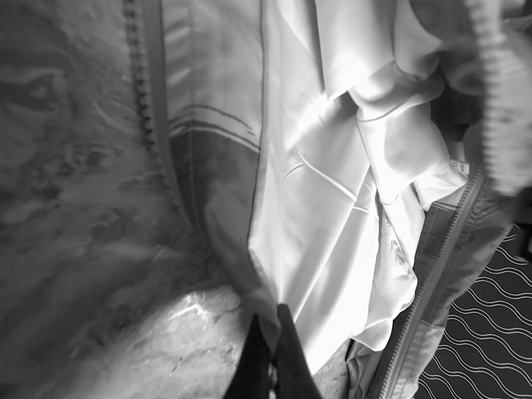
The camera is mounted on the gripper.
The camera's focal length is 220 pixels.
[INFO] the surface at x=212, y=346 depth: 11.2cm.
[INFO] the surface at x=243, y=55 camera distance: 8.0cm.
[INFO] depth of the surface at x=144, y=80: 7.0cm.
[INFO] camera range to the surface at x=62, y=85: 5.9cm.
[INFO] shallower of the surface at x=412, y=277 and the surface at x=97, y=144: The surface at x=97, y=144.
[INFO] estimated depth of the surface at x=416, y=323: 22.6cm.
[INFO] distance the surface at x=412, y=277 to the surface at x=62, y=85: 25.4cm.
